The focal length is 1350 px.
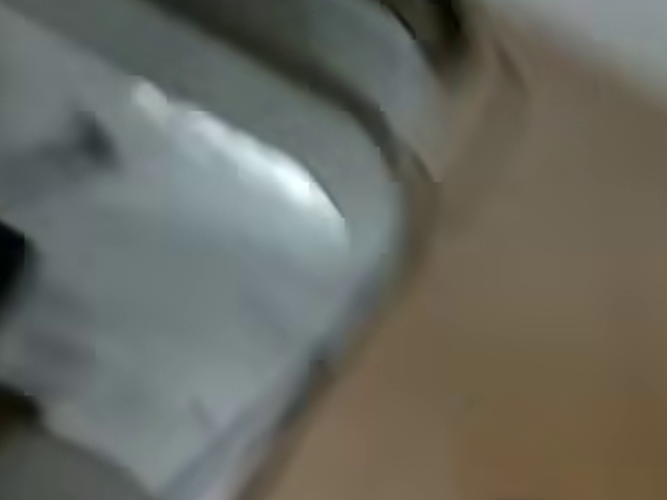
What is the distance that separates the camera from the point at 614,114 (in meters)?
0.36

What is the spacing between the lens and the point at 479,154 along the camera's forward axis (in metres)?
0.37

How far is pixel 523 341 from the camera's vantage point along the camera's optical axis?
39.4 centimetres

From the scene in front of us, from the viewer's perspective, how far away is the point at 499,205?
0.38 meters

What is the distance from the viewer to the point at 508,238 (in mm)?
379

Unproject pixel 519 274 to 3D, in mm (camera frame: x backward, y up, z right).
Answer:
(-384, -7, 52)

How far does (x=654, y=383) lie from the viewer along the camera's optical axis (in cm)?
39.9

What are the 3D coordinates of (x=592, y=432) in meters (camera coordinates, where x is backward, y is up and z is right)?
(-0.408, -0.054, 0.077)

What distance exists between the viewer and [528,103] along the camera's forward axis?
35.9 centimetres

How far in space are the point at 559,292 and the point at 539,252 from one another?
0.046 ft

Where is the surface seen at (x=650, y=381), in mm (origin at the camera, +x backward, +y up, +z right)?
(-399, -38, 92)

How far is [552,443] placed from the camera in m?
0.41

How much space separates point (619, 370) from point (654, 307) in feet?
0.07

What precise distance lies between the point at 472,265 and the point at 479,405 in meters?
0.05

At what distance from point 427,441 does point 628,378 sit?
0.204 ft

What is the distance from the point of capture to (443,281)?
387 mm
